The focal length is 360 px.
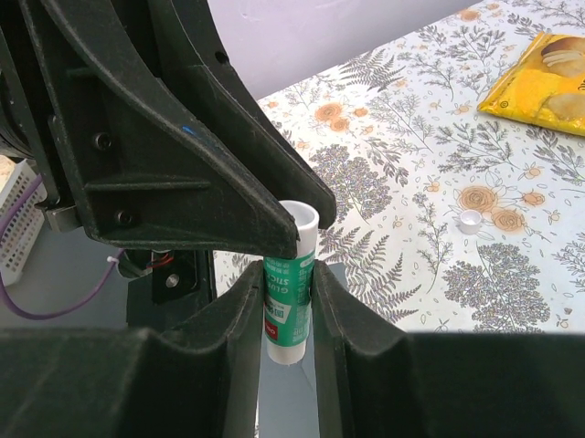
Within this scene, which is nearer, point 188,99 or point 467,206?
point 188,99

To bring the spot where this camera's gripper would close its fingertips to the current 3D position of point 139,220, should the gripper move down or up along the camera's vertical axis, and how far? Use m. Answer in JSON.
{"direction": "up", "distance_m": 0.020}

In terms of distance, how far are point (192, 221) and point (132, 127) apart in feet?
0.128

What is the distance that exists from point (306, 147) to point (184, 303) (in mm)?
289

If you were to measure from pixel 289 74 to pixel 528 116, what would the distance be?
426 millimetres

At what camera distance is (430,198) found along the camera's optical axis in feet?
1.423

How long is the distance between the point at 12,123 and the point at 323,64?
626mm

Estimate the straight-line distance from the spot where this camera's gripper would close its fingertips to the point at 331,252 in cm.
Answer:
29.2

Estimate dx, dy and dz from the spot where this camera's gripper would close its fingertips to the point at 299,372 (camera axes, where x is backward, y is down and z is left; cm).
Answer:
(-21.7, 13.5, -0.8)

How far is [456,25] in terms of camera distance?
0.607 m

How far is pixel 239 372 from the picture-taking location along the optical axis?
70mm

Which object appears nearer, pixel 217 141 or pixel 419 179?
pixel 217 141

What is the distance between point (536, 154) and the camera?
42.0cm

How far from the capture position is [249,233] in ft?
0.388

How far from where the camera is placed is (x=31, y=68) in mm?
121

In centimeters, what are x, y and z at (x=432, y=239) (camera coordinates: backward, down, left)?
(-40.3, 1.9, -15.7)

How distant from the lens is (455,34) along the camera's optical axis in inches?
23.37

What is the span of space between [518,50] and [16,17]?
24.33 inches

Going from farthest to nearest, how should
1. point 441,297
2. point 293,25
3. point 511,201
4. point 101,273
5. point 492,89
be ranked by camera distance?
point 293,25
point 101,273
point 492,89
point 511,201
point 441,297

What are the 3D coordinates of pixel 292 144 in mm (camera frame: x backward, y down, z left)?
(-571, -125, 1)

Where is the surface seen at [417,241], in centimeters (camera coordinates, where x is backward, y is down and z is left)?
(-40.8, 2.1, -14.1)

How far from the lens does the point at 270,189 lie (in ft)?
0.458

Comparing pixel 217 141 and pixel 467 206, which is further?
pixel 467 206

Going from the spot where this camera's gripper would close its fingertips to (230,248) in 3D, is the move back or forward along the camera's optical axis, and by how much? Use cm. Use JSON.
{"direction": "back", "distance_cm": 2.5}

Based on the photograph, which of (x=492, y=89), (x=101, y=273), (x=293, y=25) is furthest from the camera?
(x=293, y=25)

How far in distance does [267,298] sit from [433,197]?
1.144ft

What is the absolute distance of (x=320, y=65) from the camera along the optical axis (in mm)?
694
